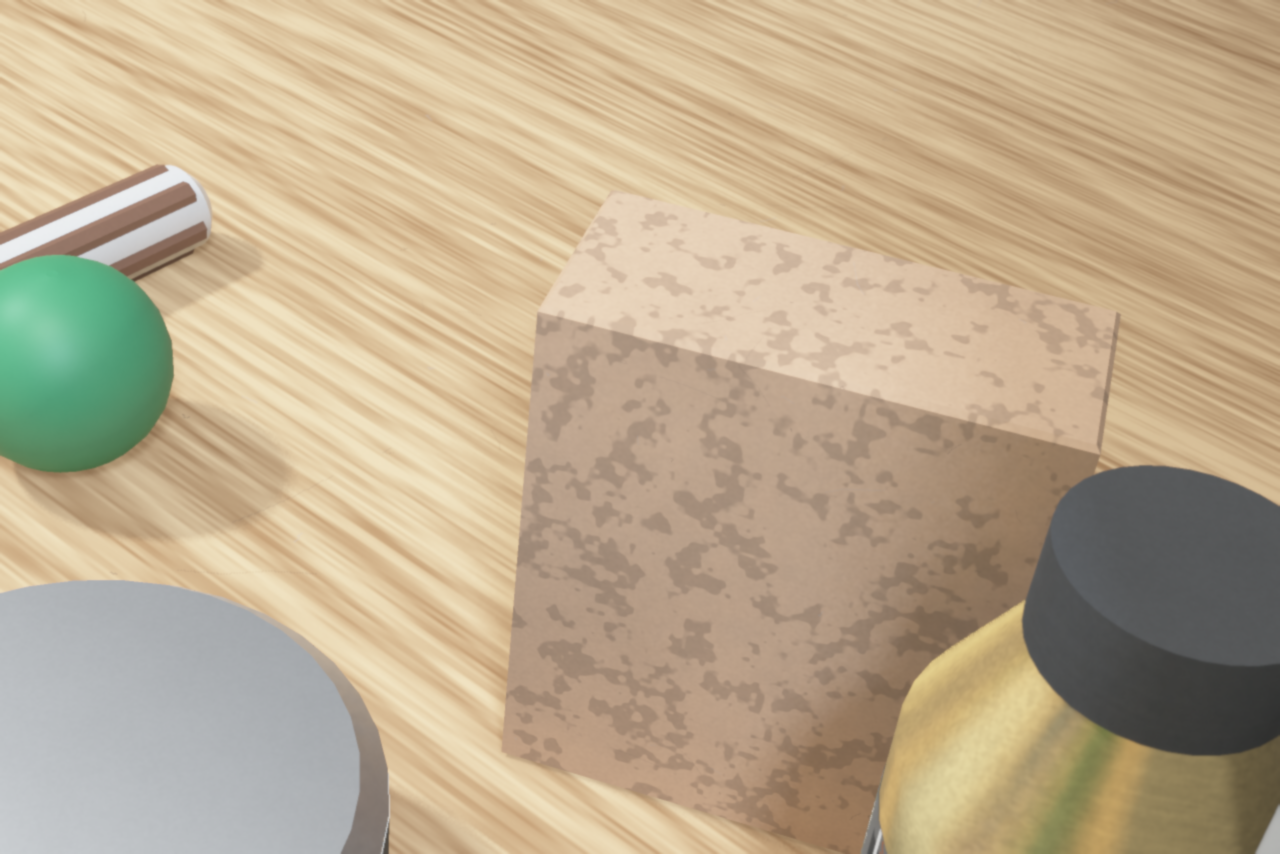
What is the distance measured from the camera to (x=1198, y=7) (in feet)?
1.839

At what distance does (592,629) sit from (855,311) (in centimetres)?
6.5

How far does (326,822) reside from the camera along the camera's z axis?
24.2 cm

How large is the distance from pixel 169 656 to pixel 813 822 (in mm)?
102

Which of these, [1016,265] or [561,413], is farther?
[1016,265]

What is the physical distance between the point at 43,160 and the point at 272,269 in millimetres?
69

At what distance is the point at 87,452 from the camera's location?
327 mm

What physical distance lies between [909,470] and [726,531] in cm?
2.9

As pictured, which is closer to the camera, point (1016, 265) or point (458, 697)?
point (458, 697)

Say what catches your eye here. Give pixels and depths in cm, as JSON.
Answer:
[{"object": "box", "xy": [775, 504], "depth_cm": 25.2}]

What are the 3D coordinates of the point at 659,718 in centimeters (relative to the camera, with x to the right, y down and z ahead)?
(0.3, 4.5, 28.4)

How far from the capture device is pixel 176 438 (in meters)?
0.354

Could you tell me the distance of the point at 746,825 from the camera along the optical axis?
294 mm

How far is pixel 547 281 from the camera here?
40.8 centimetres

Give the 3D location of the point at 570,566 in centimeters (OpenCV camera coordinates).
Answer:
(-1.0, 2.1, 27.0)

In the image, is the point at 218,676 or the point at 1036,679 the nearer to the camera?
the point at 1036,679

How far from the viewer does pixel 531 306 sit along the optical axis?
15.76 inches

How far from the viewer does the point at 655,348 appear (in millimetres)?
243
